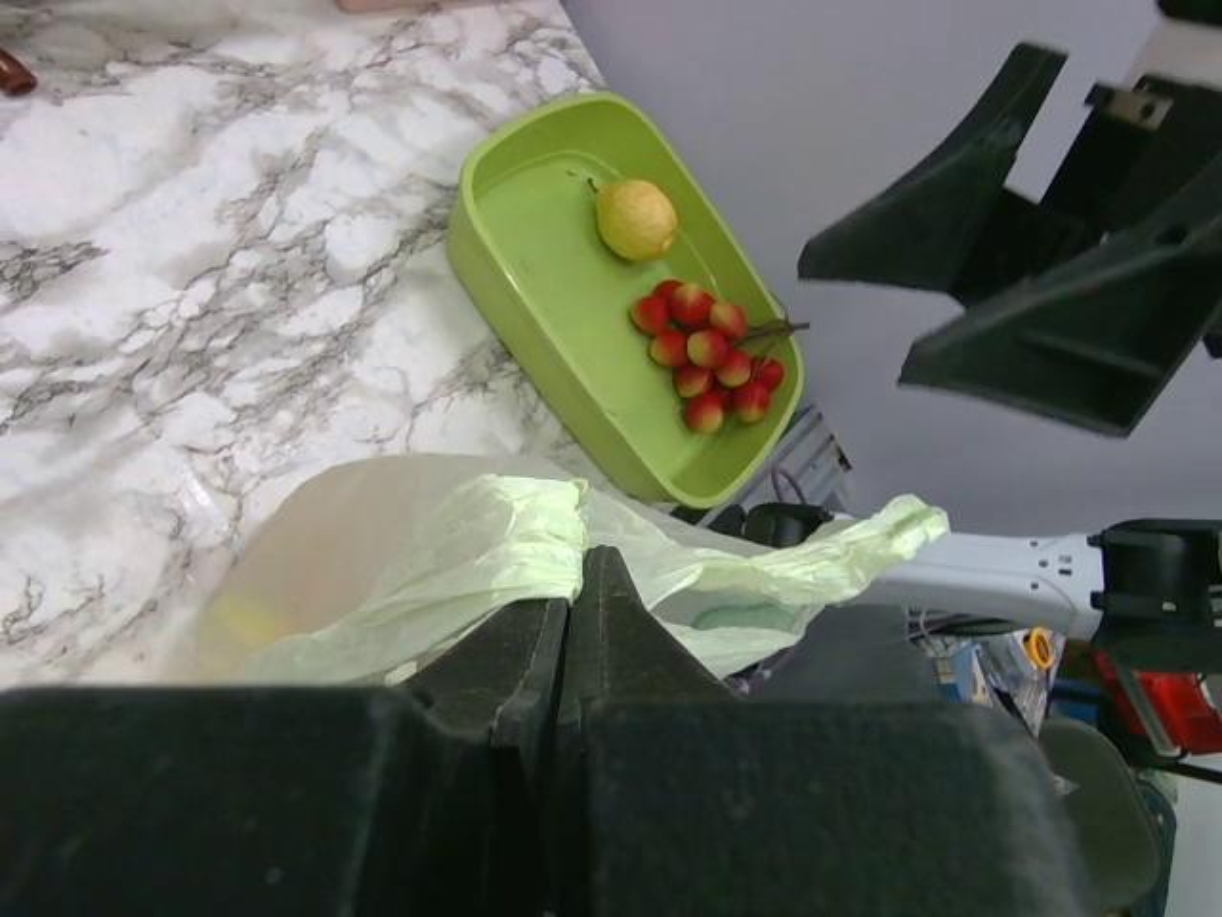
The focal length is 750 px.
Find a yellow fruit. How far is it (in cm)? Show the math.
Pixel: (638, 220)
Edge pixels: (636, 180), (636, 260)
Span in the image = 260 - 180 = 80 px
Physical span ~ 7.4 cm
Depth = focal length * physical span / span in the image = 750 * 7.4 / 80 = 69.4 cm
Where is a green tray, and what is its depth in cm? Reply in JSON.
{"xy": [531, 262], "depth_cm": 68.1}
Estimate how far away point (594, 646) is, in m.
0.09
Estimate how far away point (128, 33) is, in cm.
51.0
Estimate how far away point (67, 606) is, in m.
0.41
